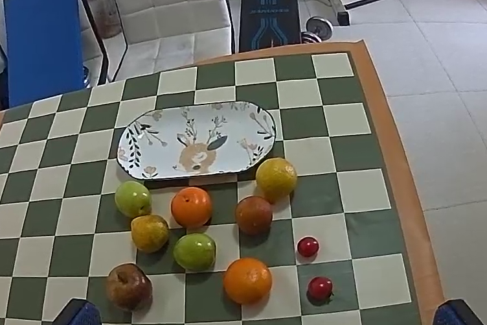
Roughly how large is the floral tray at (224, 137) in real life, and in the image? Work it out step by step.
Actual size ≈ 27.8 cm
Edge pixels: (117, 147), (275, 133)
Size in the image = √((275 − 117)² + (147 − 133)²) = 159 px
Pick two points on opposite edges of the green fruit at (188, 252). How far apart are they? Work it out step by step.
Actual size ≈ 6.0 cm
Edge pixels: (173, 252), (215, 252)
Size in the image = 215 − 173 = 42 px
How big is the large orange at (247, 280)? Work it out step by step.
Actual size ≈ 6.3 cm
Edge pixels: (226, 292), (268, 269)
Size in the image = √((268 − 226)² + (292 − 269)²) = 48 px
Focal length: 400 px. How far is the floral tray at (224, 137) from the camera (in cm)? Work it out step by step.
Depth = focal length × actual size / size in the image = 400 × 27.8 / 159 = 69.9 cm
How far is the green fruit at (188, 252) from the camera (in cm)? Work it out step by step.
Depth = focal length × actual size / size in the image = 400 × 6.0 / 42 = 57.1 cm
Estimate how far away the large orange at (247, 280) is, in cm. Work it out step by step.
Depth = focal length × actual size / size in the image = 400 × 6.3 / 48 = 52.5 cm
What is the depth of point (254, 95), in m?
0.742
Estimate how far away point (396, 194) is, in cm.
60.2
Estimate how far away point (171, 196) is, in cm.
63.3
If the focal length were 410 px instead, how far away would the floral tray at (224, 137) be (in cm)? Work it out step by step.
Depth = focal length × actual size / size in the image = 410 × 27.8 / 159 = 71.7 cm
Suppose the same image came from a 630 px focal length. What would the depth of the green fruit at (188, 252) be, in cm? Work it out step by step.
Depth = focal length × actual size / size in the image = 630 × 6.0 / 42 = 90.0 cm
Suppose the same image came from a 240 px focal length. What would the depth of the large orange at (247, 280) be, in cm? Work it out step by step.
Depth = focal length × actual size / size in the image = 240 × 6.3 / 48 = 31.5 cm
